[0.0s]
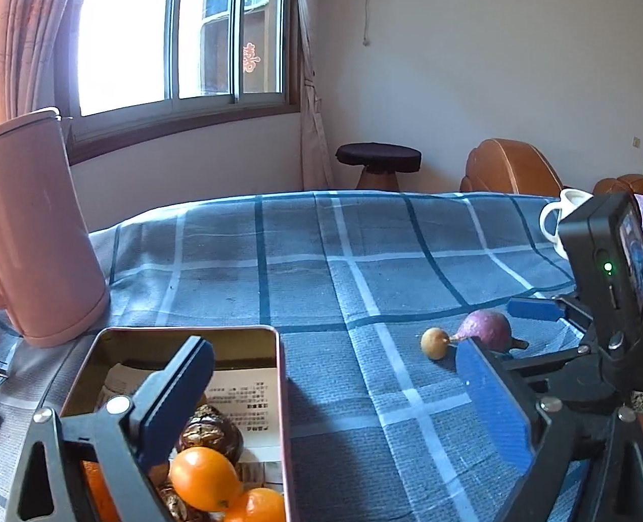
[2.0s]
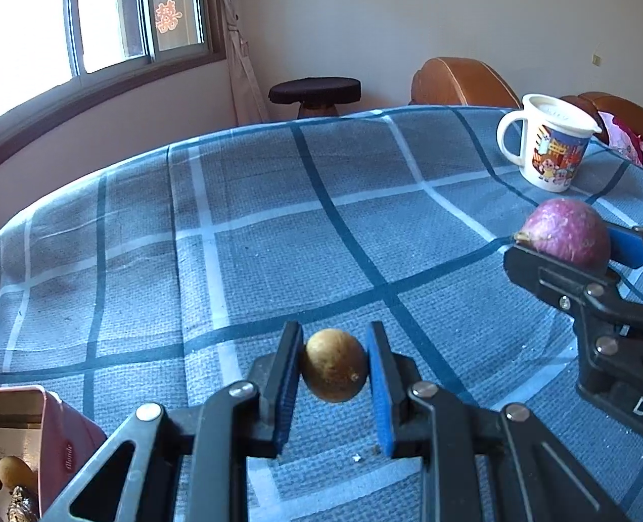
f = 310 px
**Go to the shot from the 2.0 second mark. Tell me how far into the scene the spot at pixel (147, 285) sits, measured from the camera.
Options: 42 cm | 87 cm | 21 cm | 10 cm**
21 cm

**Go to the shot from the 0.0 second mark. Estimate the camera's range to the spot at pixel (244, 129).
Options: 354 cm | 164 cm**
164 cm

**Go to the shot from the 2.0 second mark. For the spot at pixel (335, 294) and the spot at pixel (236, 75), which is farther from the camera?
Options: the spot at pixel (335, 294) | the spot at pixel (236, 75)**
the spot at pixel (236, 75)

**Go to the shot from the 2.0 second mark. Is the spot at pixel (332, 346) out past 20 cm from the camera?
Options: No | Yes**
No

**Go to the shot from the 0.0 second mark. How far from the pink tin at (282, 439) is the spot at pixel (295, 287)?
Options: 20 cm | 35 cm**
20 cm

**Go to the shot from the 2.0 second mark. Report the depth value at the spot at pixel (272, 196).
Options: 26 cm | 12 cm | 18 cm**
26 cm

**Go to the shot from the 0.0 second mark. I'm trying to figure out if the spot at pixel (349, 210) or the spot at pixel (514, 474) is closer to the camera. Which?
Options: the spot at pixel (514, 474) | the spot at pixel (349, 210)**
the spot at pixel (514, 474)

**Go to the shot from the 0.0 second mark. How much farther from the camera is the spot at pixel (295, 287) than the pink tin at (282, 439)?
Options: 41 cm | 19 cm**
19 cm

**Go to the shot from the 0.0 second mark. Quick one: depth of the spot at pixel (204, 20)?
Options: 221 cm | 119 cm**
119 cm

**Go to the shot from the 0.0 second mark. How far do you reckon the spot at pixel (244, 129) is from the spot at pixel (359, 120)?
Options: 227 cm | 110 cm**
110 cm

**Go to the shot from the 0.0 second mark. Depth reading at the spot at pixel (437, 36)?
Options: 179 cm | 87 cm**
179 cm

